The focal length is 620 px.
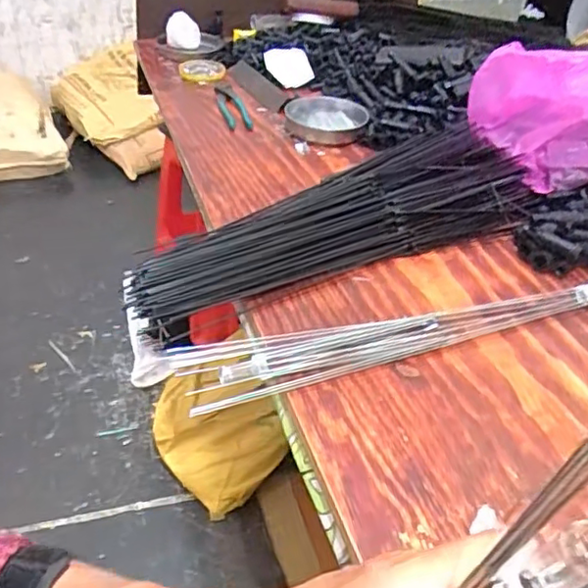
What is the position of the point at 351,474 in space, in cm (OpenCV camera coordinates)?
(4.5, 14.2, 49.2)

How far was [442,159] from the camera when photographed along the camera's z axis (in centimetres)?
84.8

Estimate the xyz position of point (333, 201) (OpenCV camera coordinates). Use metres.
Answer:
(0.047, -0.113, 0.752)

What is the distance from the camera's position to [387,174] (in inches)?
32.65

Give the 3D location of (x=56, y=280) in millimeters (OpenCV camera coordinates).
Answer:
(-687, -39, 1742)

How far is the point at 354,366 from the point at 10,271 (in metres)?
1.483

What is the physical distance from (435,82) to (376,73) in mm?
120

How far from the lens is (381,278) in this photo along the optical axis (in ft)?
2.239

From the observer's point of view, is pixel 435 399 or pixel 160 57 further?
pixel 160 57

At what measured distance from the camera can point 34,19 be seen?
2.298 meters

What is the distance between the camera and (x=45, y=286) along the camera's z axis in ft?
5.660

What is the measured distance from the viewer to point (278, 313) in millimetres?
637

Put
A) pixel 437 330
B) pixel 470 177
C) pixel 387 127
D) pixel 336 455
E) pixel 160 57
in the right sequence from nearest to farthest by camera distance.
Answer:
pixel 336 455 < pixel 437 330 < pixel 470 177 < pixel 387 127 < pixel 160 57

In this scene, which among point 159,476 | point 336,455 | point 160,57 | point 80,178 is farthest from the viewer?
point 80,178

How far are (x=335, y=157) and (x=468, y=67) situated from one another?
1.089 feet

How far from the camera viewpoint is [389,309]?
2.147 ft

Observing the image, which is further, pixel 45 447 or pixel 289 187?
pixel 45 447

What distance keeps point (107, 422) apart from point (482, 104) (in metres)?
1.028

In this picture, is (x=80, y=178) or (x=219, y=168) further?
(x=80, y=178)

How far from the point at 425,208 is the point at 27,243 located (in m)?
1.485

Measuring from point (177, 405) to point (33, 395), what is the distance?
1.205 ft

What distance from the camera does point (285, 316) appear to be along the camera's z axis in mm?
640

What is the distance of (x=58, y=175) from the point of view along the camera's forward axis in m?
2.145
